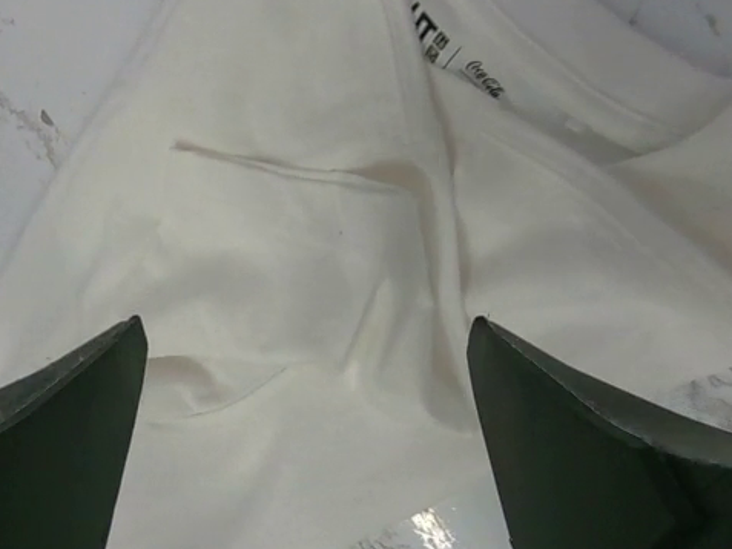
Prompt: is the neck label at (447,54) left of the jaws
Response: no

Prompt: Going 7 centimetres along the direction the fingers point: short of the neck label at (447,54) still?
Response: yes

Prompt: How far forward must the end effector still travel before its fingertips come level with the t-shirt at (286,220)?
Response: 10.2 centimetres

